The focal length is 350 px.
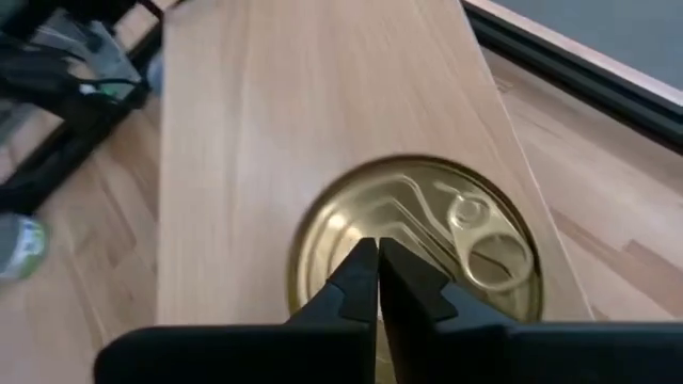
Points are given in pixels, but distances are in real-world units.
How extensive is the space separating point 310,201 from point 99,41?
0.55 m

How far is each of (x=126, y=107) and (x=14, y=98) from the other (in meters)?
0.11

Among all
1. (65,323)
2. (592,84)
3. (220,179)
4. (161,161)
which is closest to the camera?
(220,179)

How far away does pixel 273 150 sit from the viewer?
18.9 centimetres

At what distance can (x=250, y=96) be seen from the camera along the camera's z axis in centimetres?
20.8

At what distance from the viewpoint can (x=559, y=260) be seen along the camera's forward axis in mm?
128

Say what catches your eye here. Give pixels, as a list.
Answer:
- gold-topped can (416,240)

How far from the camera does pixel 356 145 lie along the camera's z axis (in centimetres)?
17.3

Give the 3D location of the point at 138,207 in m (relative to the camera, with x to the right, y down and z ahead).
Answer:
(-0.256, 0.016, 0.420)

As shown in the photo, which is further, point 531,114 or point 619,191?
point 531,114

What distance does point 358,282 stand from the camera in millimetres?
74

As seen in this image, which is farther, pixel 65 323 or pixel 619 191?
pixel 65 323

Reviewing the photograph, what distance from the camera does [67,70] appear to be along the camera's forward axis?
41.9 cm

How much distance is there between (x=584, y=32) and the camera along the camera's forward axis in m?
0.30

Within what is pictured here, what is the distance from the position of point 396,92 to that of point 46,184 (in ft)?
1.75

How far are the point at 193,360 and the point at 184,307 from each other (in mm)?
164

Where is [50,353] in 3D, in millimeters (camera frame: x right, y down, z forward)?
(-342, 183, 395)

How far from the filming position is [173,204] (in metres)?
0.20
